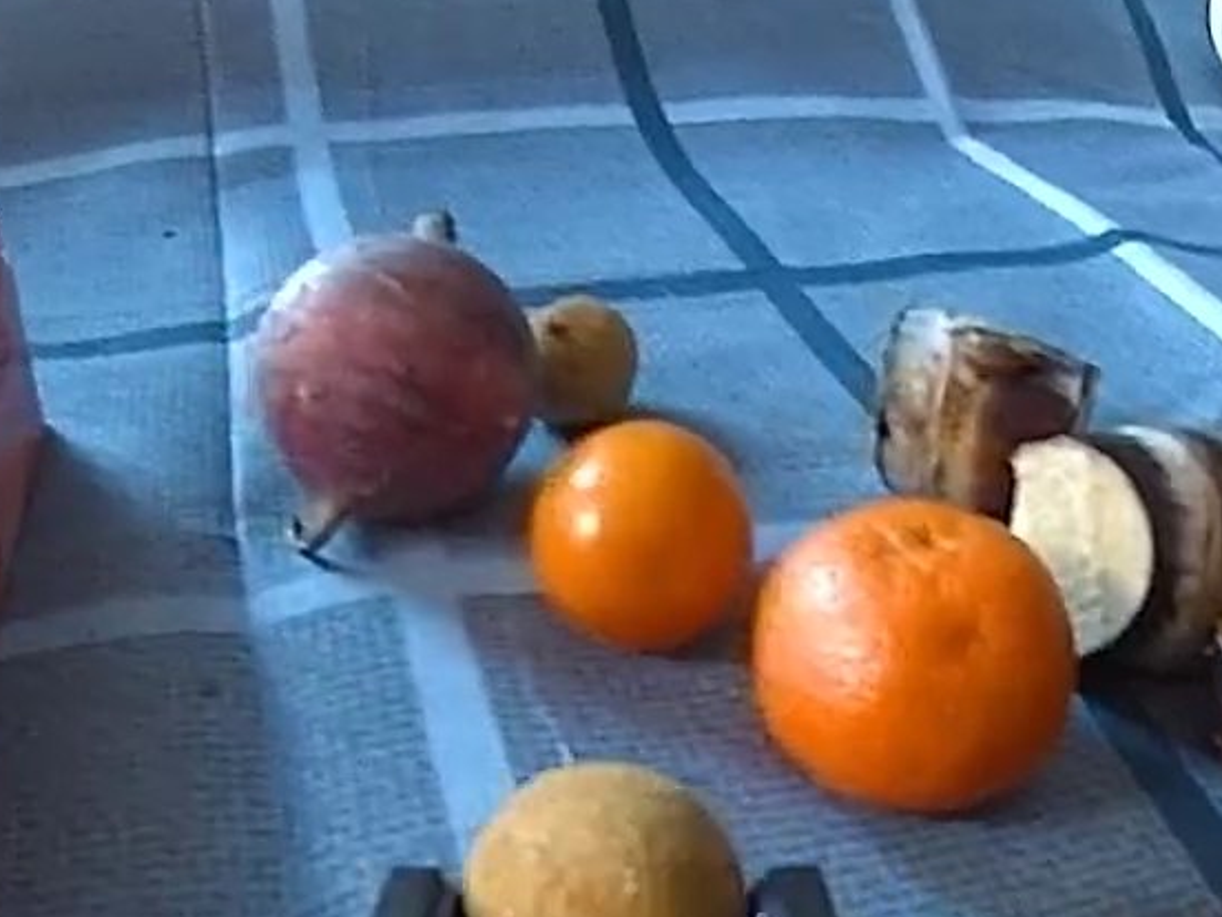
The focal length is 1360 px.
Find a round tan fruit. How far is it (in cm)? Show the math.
Location: (609, 907)
Edge pixels: (465, 915), (744, 915)
Size in pixels = 744 - 465 = 279 px
Real size: about 2.3 cm
Distance = focal length * real size / size in pixels = 1360 * 2.3 / 279 = 11.2 cm
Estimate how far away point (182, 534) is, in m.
0.24
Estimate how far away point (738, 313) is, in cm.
31.3
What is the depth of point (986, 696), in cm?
17.2
